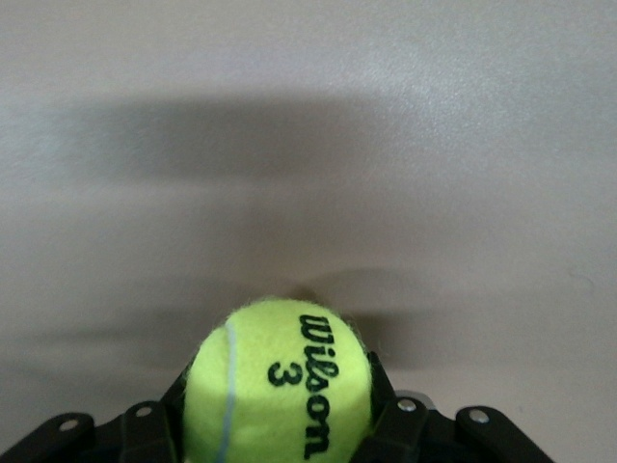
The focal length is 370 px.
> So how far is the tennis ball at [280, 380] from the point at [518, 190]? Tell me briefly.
113 mm or so.
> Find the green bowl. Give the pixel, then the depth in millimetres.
I can't find the green bowl in this picture.
